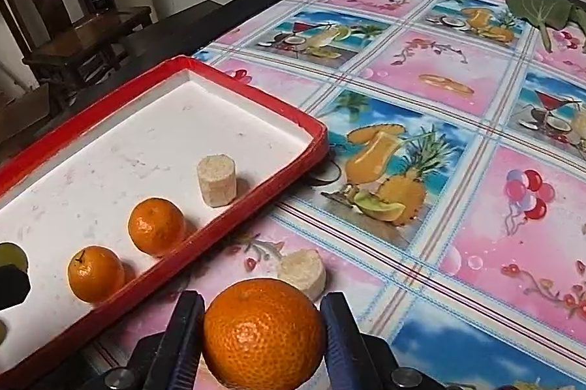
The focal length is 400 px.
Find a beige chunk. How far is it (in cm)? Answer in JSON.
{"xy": [301, 270], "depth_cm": 21.1}
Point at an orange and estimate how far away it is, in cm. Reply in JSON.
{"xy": [265, 332], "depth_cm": 9.8}
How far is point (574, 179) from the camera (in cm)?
23.5
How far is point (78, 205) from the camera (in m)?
0.305
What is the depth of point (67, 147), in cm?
35.3
